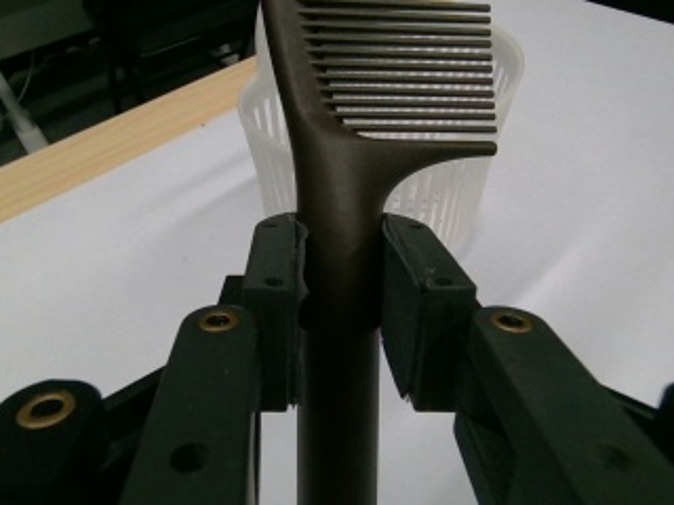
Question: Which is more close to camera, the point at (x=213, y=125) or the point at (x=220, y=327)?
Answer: The point at (x=220, y=327).

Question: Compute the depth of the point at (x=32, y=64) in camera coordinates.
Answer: 163.7 centimetres.

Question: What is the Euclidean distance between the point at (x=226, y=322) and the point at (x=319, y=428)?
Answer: 3.9 centimetres.

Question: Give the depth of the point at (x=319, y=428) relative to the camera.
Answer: 9.9 centimetres.

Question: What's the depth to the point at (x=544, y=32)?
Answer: 43.6 centimetres.

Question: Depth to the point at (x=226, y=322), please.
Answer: 7.3 centimetres.

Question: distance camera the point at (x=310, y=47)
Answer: 10.1 centimetres.

